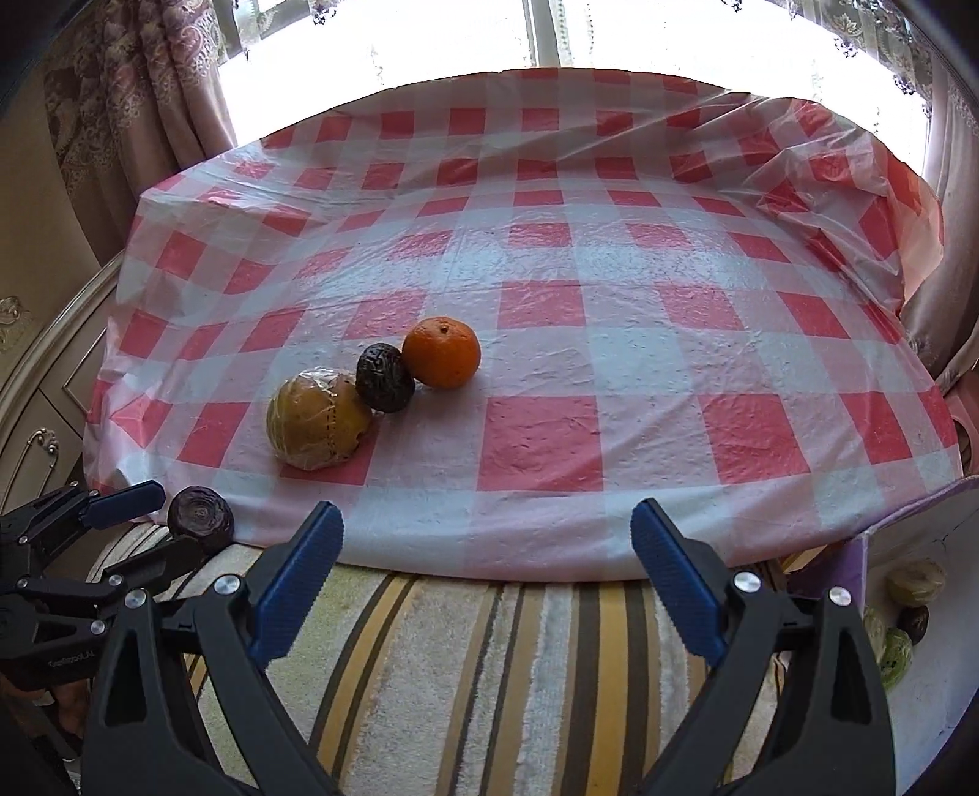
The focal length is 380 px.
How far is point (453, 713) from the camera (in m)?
0.09
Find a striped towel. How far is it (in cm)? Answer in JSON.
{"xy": [416, 684], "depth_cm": 9.8}
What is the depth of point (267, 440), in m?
0.21
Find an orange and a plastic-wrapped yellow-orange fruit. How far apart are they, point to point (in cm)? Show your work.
Orange: at (440, 352), depth ≈ 18.6 cm
Plastic-wrapped yellow-orange fruit: at (317, 418), depth ≈ 17.7 cm
Difference in the image plane ≈ 7.0 cm
Depth difference = 18.6 − 17.7 = 0.9 cm
Total distance = √(difference in the image plane² + depth difference²) = √(7.0² + 0.9²) = 7.1 cm
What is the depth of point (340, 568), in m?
0.15
